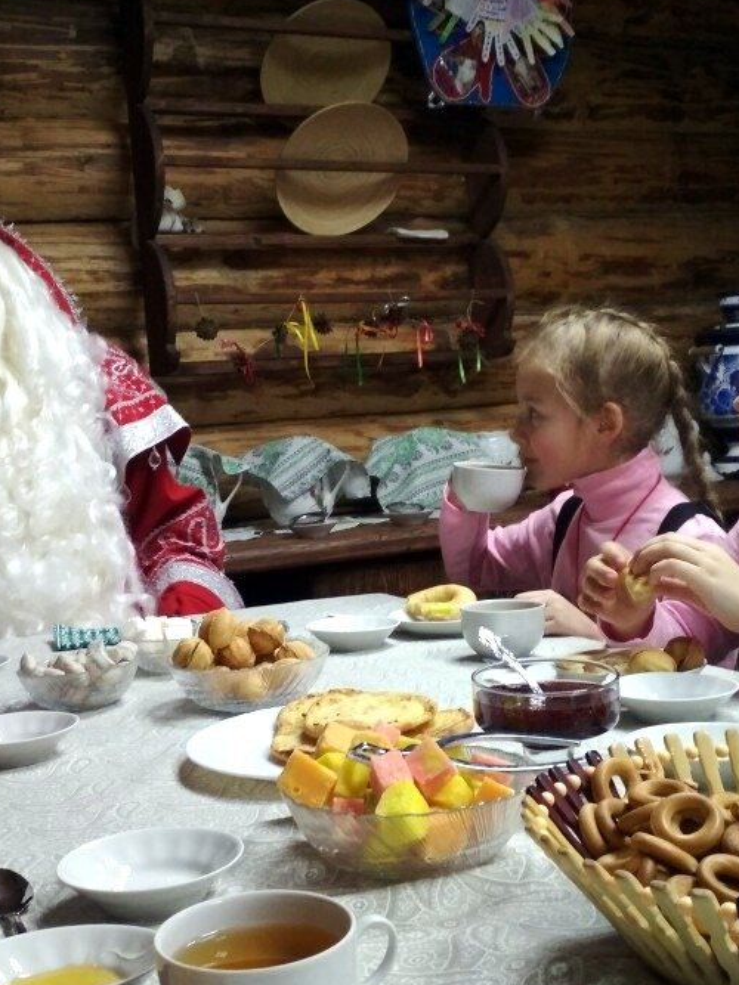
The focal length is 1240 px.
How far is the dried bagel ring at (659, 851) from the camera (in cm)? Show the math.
Opposite edges: (631, 836), (696, 871)
Physical span: about 4.6 cm
Apparent span = sqrt((696 - 631)^2 + (871 - 836)^2) = 74 px
Depth = focal length * physical span / apparent span = 1240 * 4.6 / 74 = 77.1 cm
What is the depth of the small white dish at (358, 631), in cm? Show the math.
Opposite edges: (307, 626), (398, 626)
Physical span: about 13.2 cm
Apparent span = 398 - 307 = 91 px
Depth = focal length * physical span / apparent span = 1240 * 13.2 / 91 = 179.9 cm
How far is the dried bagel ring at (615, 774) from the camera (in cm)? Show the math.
Opposite edges: (590, 780), (641, 780)
Physical span: about 3.6 cm
Apparent span = 641 - 590 = 51 px
Depth = focal length * physical span / apparent span = 1240 * 3.6 / 51 = 87.5 cm
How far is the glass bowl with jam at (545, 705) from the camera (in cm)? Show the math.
Opposite edges: (472, 701), (621, 702)
Physical span: about 15.0 cm
Apparent span = sqrt((621 - 472)^2 + (702 - 701)^2) = 149 px
Depth = focal length * physical span / apparent span = 1240 * 15.0 / 149 = 124.8 cm
